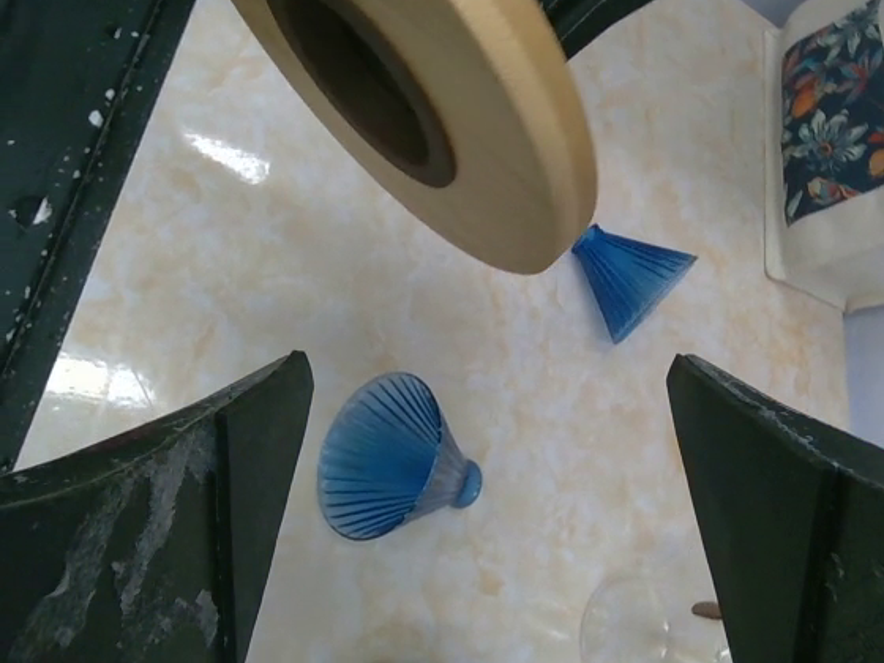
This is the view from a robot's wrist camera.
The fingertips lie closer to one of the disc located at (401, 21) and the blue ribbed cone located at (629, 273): the disc.
